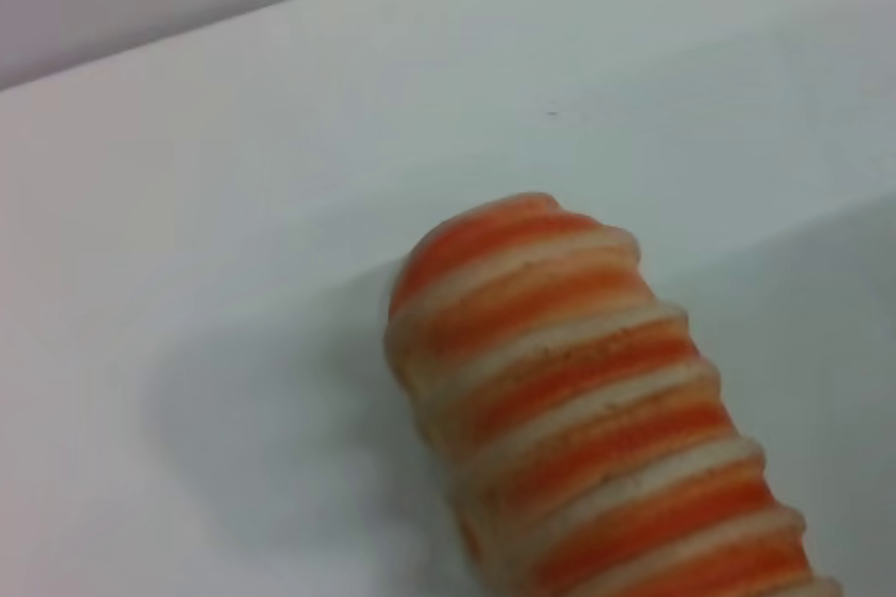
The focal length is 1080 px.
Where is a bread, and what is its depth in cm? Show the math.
Position in the image: (633, 542)
Edge pixels: (484, 579), (759, 448)
Size in pixels = √((759 − 484)² + (579 − 448)²) = 305 px
True size ≈ 5.9 cm
Distance from the camera = focal length × true size ÷ size in pixels = 1080 × 5.9 ÷ 305 = 20.9 cm
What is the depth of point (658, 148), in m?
0.281
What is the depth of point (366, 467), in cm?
24.6
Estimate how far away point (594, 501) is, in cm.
20.0
